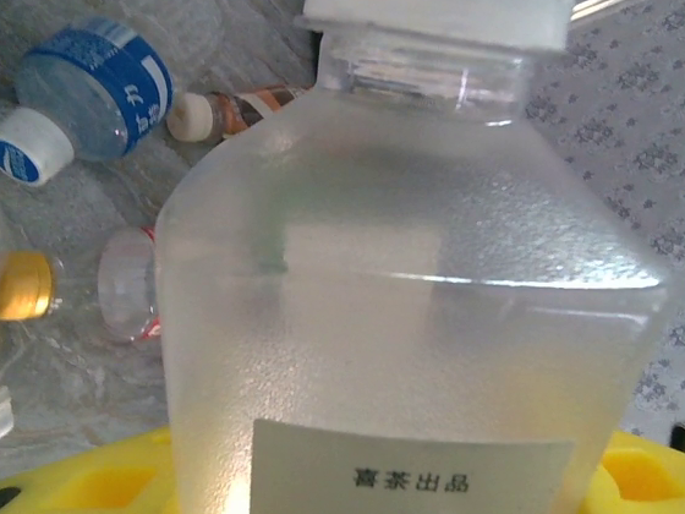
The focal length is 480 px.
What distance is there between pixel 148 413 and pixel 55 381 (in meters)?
0.059

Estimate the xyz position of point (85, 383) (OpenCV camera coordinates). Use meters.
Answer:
(-0.140, 0.069, 0.263)

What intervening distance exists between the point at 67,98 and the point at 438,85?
0.225 m

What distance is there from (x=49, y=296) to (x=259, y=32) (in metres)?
0.324

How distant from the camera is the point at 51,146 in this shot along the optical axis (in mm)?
225

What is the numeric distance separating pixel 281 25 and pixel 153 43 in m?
0.241

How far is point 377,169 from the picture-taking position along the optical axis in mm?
60

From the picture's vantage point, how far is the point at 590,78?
669mm

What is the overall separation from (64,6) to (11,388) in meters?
0.222

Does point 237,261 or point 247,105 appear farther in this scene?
point 247,105

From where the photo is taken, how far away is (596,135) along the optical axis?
2.159 ft

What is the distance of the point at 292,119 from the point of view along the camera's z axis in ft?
0.229

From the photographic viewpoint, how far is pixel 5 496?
0.062 metres

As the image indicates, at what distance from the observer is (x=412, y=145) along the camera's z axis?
0.064 metres

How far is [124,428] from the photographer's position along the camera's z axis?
0.277m

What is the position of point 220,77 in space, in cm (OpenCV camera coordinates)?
(-9.9, -14.6, 39.1)

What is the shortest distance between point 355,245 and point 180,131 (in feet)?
1.014

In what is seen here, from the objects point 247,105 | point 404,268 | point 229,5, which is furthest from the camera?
point 229,5

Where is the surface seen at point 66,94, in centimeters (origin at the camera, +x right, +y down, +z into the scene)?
(-13.2, -7.8, 23.1)

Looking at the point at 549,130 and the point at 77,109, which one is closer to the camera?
the point at 77,109

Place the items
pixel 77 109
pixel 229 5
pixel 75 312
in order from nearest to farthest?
pixel 77 109
pixel 75 312
pixel 229 5

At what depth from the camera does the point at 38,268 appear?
0.700 feet

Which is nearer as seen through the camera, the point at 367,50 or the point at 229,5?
the point at 367,50
